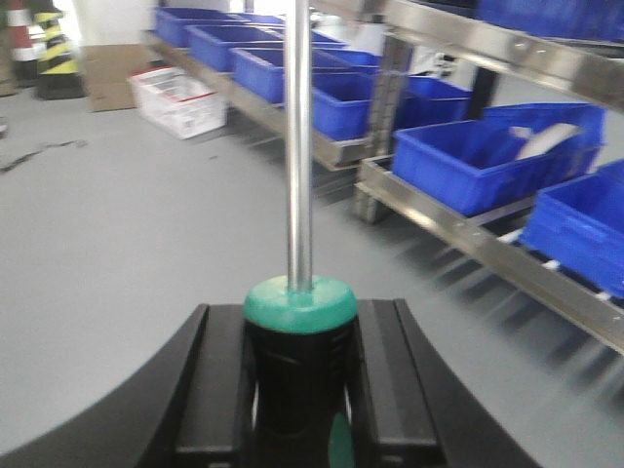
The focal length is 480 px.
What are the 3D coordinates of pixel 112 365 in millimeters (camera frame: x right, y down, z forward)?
(-547, 440, 1403)

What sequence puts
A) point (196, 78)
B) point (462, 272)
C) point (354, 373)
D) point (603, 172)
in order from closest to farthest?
point (354, 373), point (603, 172), point (462, 272), point (196, 78)

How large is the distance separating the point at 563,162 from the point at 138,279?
1.58m

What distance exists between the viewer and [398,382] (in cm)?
8.9

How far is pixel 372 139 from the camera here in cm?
184.8

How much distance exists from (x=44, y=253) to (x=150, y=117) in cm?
124.0

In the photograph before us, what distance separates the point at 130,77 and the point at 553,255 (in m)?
2.37

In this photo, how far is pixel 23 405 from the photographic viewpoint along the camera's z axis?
1282 millimetres

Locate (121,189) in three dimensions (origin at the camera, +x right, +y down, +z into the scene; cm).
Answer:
(-81.5, -10.8, 218.7)

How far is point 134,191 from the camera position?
218.4cm

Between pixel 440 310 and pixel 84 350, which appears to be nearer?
pixel 84 350

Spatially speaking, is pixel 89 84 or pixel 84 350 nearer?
pixel 84 350

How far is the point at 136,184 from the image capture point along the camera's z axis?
2.23 m

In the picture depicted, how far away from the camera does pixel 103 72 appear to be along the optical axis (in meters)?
2.84

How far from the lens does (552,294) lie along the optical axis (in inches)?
50.76

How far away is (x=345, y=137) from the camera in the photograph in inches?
75.05

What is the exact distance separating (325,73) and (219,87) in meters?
0.59

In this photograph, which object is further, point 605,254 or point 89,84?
point 89,84

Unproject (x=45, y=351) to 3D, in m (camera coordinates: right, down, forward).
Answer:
(-0.755, 0.407, 1.430)

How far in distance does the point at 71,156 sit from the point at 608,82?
7.471ft

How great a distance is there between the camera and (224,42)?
2444 millimetres

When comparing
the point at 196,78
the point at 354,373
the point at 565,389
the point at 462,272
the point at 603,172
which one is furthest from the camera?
the point at 196,78

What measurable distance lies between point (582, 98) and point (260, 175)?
5.012 feet
